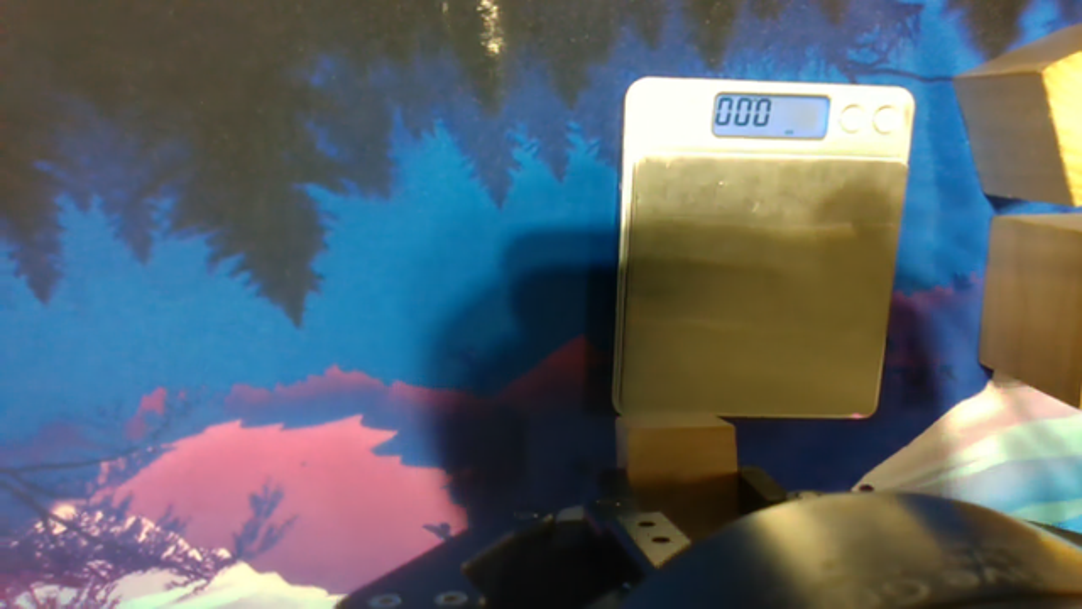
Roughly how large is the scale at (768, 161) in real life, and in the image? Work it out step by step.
True size ≈ 12.6 cm
Edge pixels: (757, 417), (770, 84)
Size in pixels = sqrt((770 - 757)^2 + (417 - 84)^2) = 333 px
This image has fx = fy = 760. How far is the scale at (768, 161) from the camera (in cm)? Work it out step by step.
Depth = focal length * true size / size in pixels = 760 * 12.6 / 333 = 28.8 cm
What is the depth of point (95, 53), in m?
0.26
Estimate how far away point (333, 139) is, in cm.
27.6
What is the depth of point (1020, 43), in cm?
28.6
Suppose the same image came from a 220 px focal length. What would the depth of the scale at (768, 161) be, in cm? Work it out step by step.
Depth = focal length * true size / size in pixels = 220 * 12.6 / 333 = 8.3 cm
